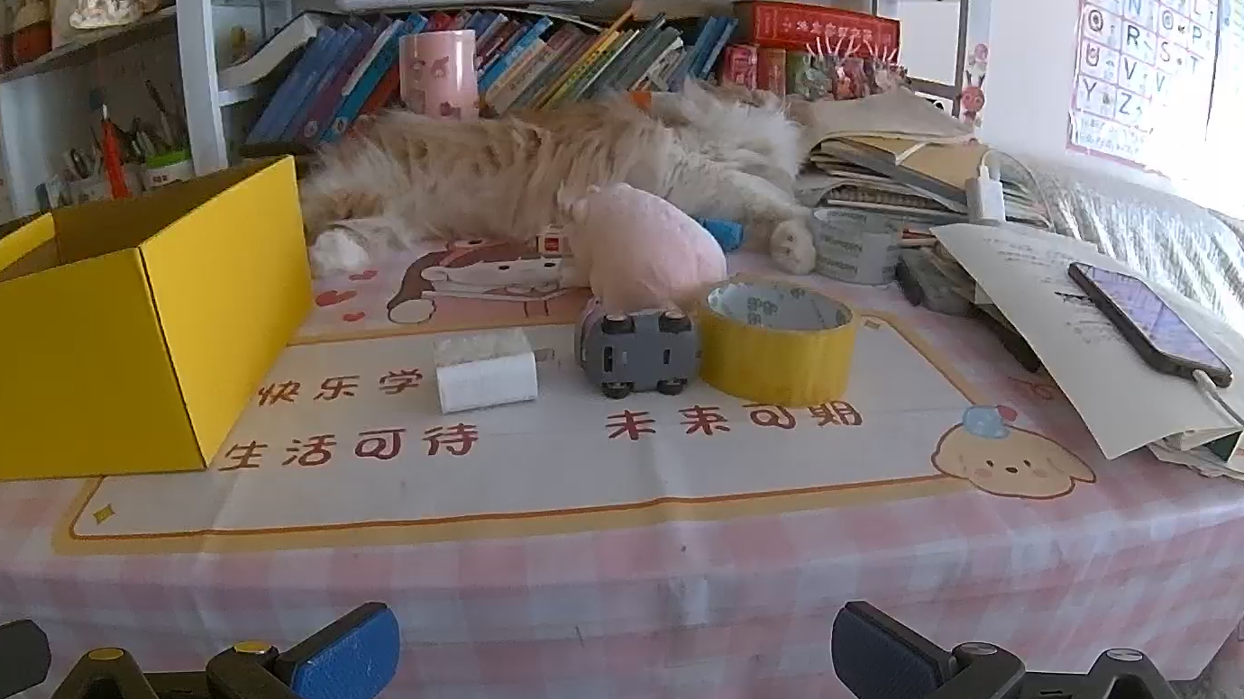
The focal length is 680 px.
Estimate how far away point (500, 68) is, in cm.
70.0
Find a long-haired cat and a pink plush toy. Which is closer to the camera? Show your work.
Long-haired cat: pixel (409, 179), depth ≈ 54.5 cm
Pink plush toy: pixel (639, 253), depth ≈ 37.0 cm
Comparison: 37.0 < 54.5
Closer: pink plush toy
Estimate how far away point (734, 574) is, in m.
0.248
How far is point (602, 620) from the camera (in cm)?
25.1
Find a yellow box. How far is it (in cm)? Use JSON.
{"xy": [108, 338], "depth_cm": 23.9}
